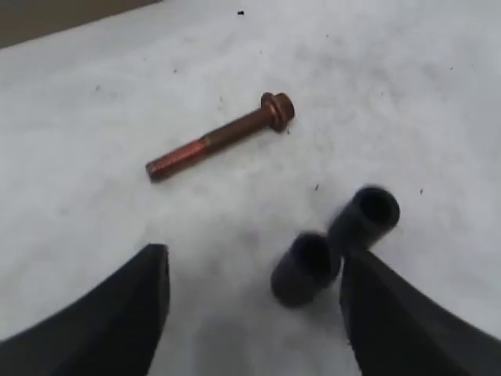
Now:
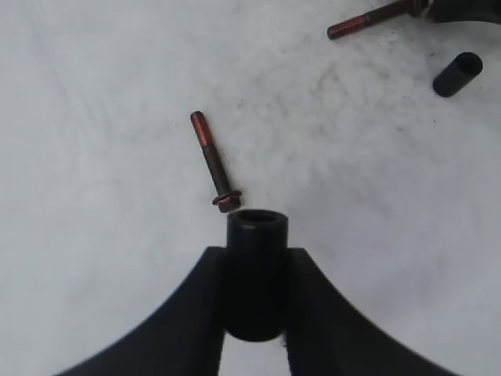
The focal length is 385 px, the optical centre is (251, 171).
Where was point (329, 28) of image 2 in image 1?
[148, 165]
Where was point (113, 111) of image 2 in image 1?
out of view
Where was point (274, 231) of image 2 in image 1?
moved
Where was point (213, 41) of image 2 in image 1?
out of view
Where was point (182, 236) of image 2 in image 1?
out of view
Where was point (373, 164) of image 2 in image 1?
out of view
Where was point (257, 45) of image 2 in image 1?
[11, 210]
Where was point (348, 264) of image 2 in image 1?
out of view
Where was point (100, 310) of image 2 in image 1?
out of view
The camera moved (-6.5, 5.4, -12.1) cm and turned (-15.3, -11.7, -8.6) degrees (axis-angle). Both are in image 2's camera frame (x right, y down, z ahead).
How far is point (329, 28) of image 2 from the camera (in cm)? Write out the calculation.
In image 1: (148, 165)
Lens distortion: small
With the camera's turn undone = (148, 165) rotated by (15.3, 11.7, 8.6) degrees = (236, 51)
Disparity in x = 236 - 329 = -93 px
Pixels from centre = 236 - 251 = -15 px
Depth = (focal length * move right - pixels from centre * move ahead) / disparity = (385 * (-6.5) - (-15) * (-12.1)) / (-93) = (-2502.5 - 181.5) / (-93) = -2684 / (-93) = 28.9 cm
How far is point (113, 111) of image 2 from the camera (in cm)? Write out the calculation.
In image 1: out of view, so can't triangulate
Depth ~ 27.8 cm
